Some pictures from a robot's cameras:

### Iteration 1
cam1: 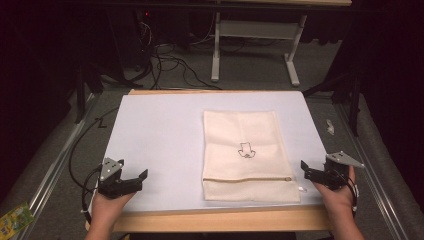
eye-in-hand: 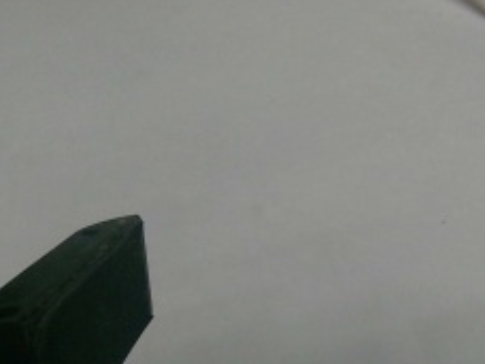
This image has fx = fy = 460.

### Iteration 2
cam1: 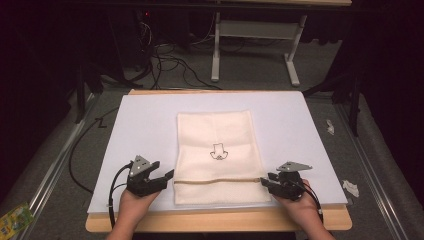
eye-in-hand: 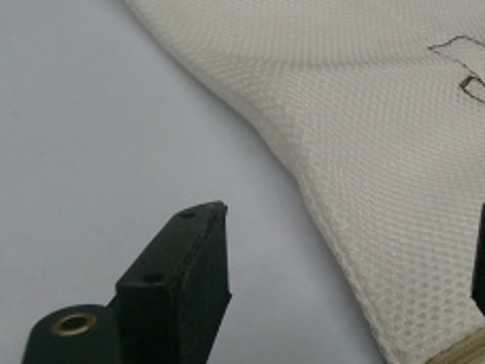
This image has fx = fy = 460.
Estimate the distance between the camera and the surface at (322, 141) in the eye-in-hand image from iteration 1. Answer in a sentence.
The surface at (322, 141) in the eye-in-hand image from iteration 1 sits about 23.1 cm away.
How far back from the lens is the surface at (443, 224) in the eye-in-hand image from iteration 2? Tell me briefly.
I'd estimate 17.8 cm.
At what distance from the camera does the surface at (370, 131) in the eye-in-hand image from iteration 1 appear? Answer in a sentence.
The surface at (370, 131) in the eye-in-hand image from iteration 1 sits about 23.4 cm away.
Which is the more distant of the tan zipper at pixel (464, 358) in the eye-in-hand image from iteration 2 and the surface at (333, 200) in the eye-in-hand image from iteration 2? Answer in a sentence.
The surface at (333, 200) in the eye-in-hand image from iteration 2 is deeper.
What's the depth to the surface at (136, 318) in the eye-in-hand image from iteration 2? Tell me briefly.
7.2 cm, roughly.
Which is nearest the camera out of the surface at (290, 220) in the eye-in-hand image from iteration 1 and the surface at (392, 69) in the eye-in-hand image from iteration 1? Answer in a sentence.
I'd say the surface at (290, 220) in the eye-in-hand image from iteration 1.
